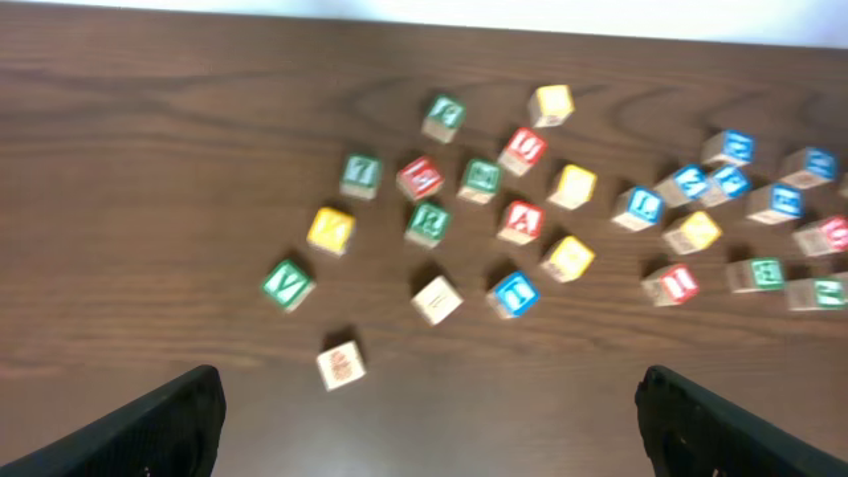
Operator: Which side of the yellow cube at pixel (331, 231), left or right from the camera's view, is farther from the fish-picture cube at pixel (525, 147) for a hand to reach in?
Robot: Left
Operator: Suppose the yellow cube at pixel (331, 231) and the fish-picture cube at pixel (525, 147) swapped positions. From the camera's view, which side of the yellow cube at pixel (331, 231) would the fish-picture cube at pixel (525, 147) sit on, left or right?
Robot: Left
